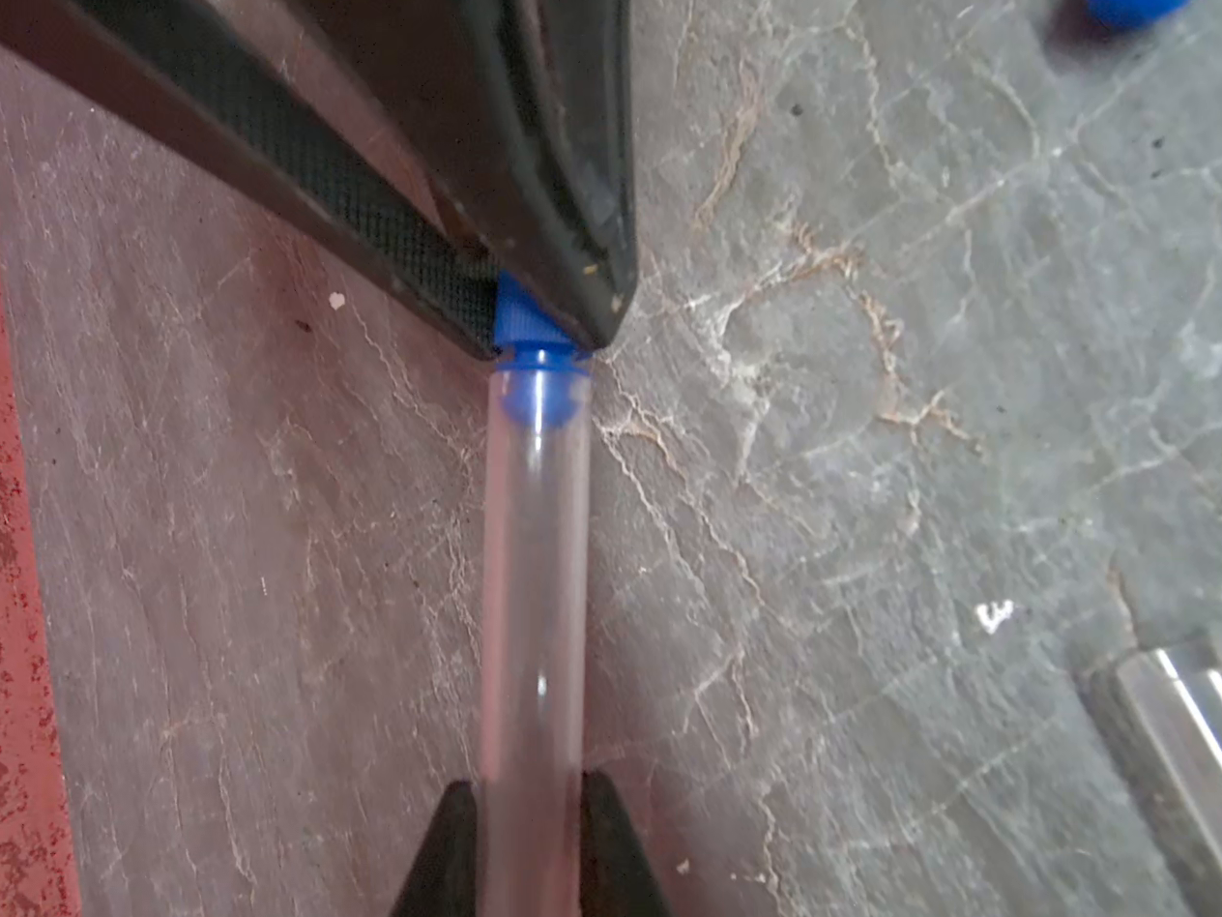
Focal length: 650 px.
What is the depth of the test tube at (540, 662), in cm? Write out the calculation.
Real span ≈ 1.5 cm
Edges: (482, 661), (583, 663)
Apparent span = √((583 - 482)² + (663 - 661)²) = 101 px
Depth = focal length · real span / apparent span = 650 · 1.5 / 101 = 9.7 cm
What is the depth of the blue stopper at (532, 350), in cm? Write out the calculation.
Real span ≈ 1.1 cm
Edges: (501, 354), (575, 346)
Apparent span = √((575 - 501)² + (354 - 346)²) = 74 px
Depth = focal length · real span / apparent span = 650 · 1.1 / 74 = 9.7 cm
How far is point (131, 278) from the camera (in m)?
0.293
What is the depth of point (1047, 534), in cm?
10.5
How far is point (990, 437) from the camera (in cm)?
10.9
